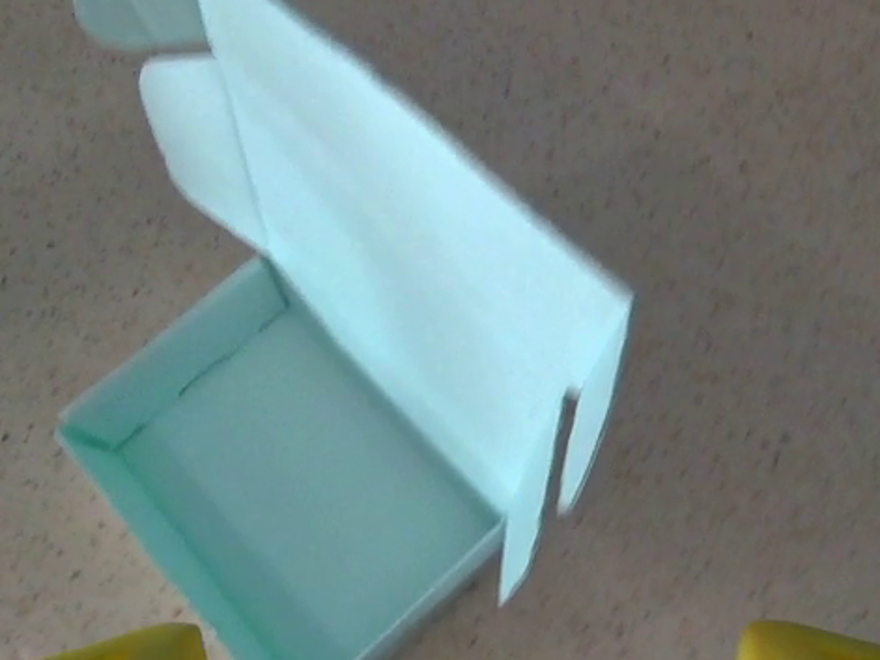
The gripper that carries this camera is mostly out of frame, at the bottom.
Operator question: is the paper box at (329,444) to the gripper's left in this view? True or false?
True
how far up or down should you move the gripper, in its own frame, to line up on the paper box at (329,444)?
Down 8.7 centimeters
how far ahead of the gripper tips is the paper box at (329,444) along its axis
~19.9 centimeters
